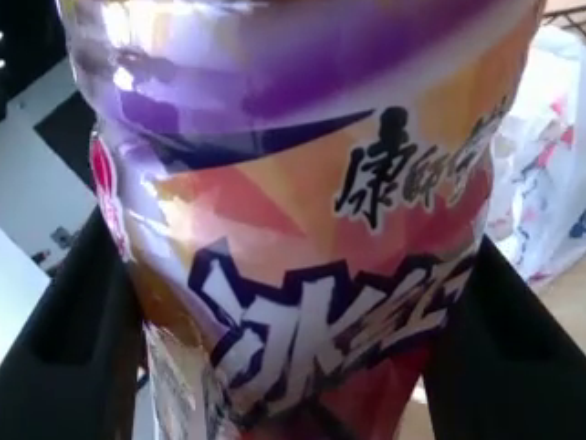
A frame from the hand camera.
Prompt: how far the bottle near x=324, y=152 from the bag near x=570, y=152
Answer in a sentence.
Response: I'd say 39.0 cm.

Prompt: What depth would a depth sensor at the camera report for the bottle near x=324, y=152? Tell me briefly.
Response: 6.7 cm, roughly.

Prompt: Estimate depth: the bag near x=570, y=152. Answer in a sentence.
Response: The camera is 41.3 cm from the bag near x=570, y=152.

